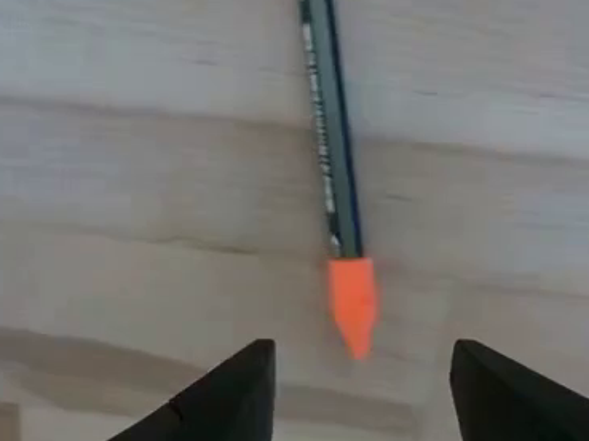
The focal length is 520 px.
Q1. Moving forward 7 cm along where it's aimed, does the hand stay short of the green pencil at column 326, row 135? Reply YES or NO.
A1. NO

